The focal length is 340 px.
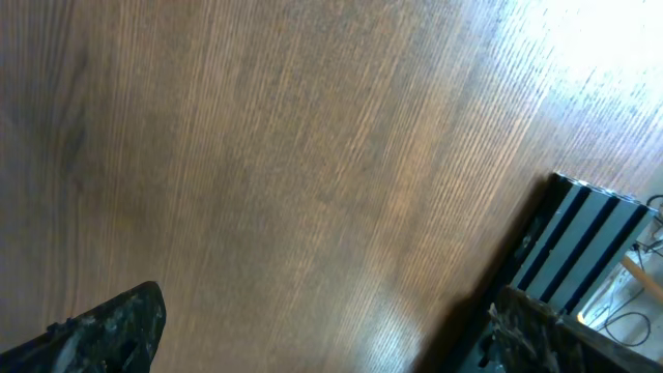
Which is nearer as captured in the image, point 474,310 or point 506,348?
point 506,348

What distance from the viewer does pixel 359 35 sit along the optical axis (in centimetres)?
20.3

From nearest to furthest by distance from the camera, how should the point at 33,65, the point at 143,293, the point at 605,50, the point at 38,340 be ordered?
the point at 38,340
the point at 143,293
the point at 605,50
the point at 33,65

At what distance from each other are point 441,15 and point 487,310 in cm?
21.5

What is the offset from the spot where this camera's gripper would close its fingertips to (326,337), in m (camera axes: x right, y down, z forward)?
(-0.001, 0.098, 0.198)

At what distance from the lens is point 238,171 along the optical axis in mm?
240

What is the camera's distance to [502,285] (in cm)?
24.8

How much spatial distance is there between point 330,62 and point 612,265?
0.24 m

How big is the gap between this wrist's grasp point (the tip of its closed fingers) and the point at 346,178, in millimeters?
149

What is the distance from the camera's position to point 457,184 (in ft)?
0.77

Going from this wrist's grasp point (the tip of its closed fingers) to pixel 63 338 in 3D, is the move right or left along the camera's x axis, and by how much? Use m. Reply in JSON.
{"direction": "left", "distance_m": 0.051}

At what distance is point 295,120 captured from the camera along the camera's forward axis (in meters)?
0.23

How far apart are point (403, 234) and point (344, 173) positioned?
0.07m

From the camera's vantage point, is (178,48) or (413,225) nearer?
(178,48)

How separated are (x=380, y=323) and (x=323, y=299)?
53 mm

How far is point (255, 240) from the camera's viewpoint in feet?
0.86

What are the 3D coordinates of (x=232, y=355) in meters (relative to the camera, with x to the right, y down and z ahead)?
(-0.088, 0.157, 0.308)

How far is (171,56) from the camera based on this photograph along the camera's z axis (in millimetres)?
214

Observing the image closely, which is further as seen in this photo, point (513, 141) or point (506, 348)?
point (513, 141)

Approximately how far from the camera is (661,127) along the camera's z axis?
21.4cm

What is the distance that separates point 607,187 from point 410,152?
139 mm

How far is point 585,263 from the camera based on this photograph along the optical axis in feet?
0.76

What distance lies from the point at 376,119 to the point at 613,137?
0.15 metres

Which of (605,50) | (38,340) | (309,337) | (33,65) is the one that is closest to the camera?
(38,340)

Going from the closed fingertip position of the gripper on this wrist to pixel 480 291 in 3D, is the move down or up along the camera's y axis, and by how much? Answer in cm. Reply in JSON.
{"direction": "down", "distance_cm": 5.0}

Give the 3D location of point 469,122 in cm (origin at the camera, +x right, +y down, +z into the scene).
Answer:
(9.2, -4.1, 21.9)

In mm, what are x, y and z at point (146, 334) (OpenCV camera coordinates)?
(-47, 38, 86)
